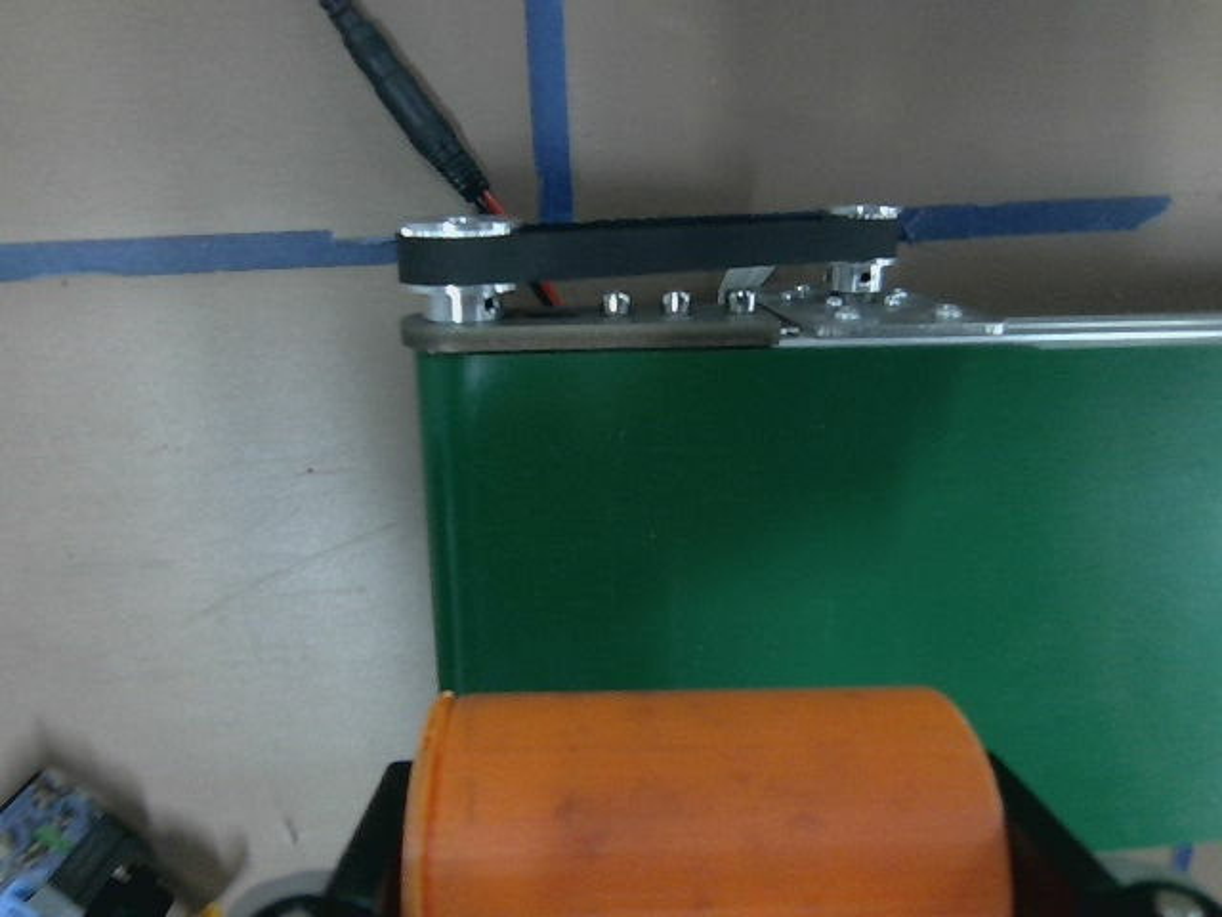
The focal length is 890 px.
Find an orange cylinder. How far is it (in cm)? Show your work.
Location: (760, 803)
Endpoints: (409, 803), (999, 803)
Apparent size = 999 - 409 = 590 px
Real size: about 7.5 cm
Distance = focal length * real size / apparent size = 890 * 7.5 / 590 = 11.3 cm
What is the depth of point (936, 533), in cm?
21.6
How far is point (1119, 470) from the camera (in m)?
0.216
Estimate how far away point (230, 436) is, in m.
0.260
